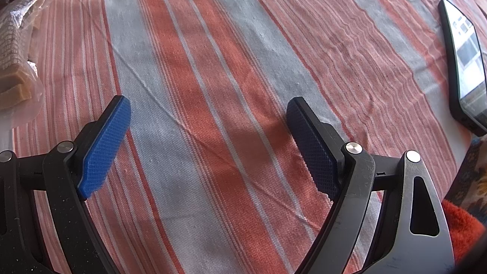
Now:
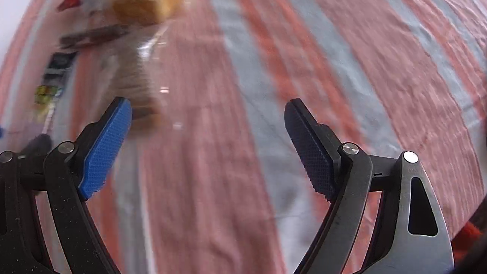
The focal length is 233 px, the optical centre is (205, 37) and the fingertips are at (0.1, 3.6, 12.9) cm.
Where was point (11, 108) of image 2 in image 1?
out of view
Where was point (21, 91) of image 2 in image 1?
out of view
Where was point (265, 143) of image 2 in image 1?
[143, 117]
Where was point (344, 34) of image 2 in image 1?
out of view
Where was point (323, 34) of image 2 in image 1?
out of view
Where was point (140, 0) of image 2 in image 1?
out of view
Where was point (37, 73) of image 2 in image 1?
out of view
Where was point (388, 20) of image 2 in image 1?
out of view
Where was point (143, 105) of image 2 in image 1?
[8, 76]
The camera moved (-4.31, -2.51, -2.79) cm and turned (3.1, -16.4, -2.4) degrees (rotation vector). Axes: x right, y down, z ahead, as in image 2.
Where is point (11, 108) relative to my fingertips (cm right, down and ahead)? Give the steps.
Same point in image 1: out of view, so can't triangulate
Depth by eye: about 21.0 cm
Right of the camera: about -25.0 cm
Down from the camera: about 9.2 cm
From the fingertips = (right, down, depth) - fingertips = (-25.0, 9.2, 21.0) - (0.1, 3.6, 12.9) = (-25.1, 5.6, 8.1) cm
Would closing now pinch that exact spot? no
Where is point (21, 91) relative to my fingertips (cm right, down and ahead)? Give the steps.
Same point in image 1: out of view, so can't triangulate
Depth by eye: about 22.6 cm
Right of the camera: about -23.9 cm
Down from the camera: about 7.0 cm
From the fingertips = (right, down, depth) - fingertips = (-23.9, 7.0, 22.6) - (0.1, 3.6, 12.9) = (-24.0, 3.4, 9.7) cm
Would closing now pinch that exact spot? no
